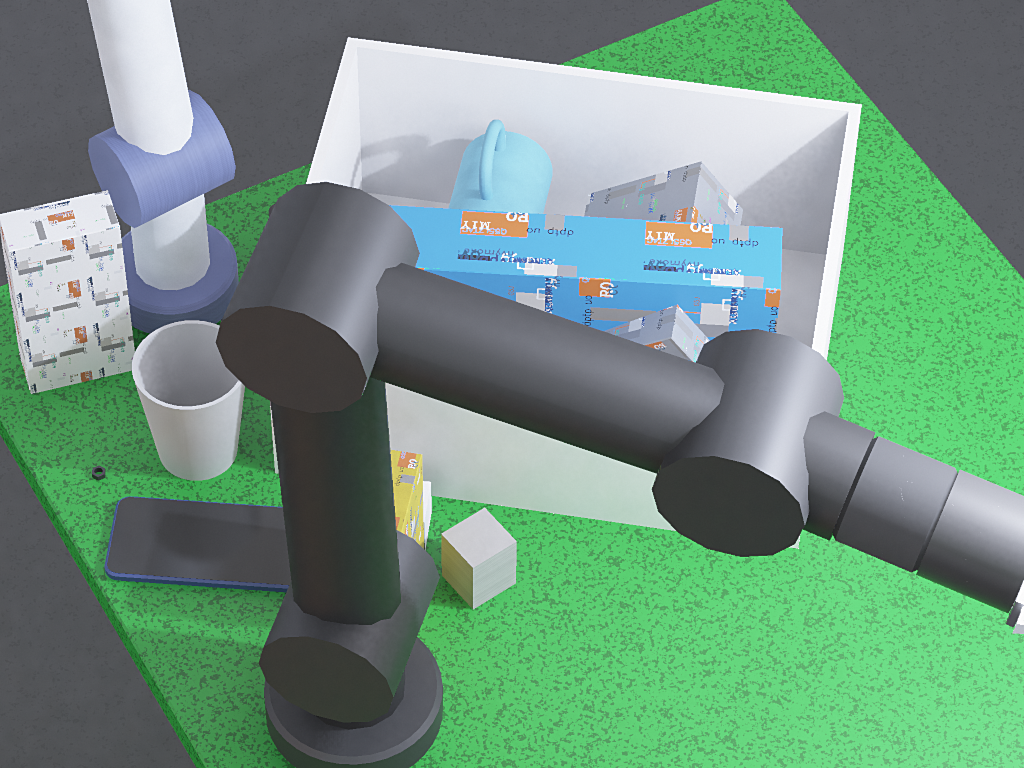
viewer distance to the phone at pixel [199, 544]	2.58 meters
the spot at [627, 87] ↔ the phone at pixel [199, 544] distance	0.48 meters
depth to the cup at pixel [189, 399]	2.65 meters
